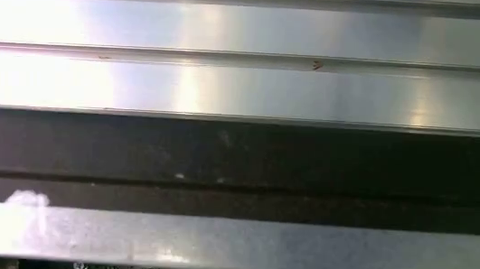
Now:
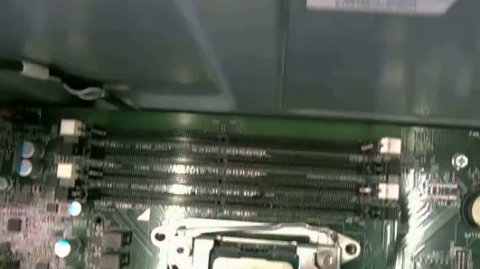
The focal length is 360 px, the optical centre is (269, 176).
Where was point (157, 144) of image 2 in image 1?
hidden
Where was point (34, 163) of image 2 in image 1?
hidden
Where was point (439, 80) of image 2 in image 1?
out of view
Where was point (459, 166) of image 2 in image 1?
out of view
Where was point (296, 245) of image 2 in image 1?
out of view
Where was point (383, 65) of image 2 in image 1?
hidden
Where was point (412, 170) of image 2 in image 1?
hidden
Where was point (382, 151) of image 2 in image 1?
hidden
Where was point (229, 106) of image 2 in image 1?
hidden
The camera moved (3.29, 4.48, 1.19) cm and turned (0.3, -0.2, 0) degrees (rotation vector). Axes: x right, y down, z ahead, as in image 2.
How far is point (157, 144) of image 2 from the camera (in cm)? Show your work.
Match in image 1: hidden, so can't triangulate
Estimated depth ≈ 17.9 cm
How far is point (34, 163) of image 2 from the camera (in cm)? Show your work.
Match in image 1: hidden, so can't triangulate
Estimated depth ≈ 17.6 cm
